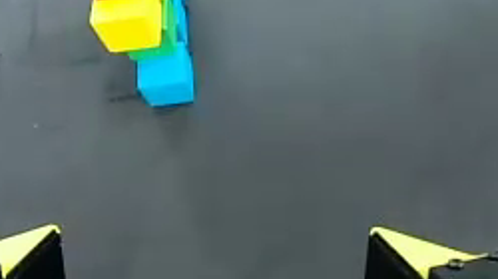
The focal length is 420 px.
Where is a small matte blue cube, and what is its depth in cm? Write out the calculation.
Location: (164, 80)
Endpoints: (139, 81), (192, 72)
Size in pixels = √((192 - 139)² + (81 - 72)²) = 54 px
True size ≈ 3.3 cm
Depth = focal length × true size / size in pixels = 420 × 3.3 / 54 = 25.7 cm
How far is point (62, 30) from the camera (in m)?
0.324
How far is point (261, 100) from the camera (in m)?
0.272
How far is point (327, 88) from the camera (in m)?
0.269
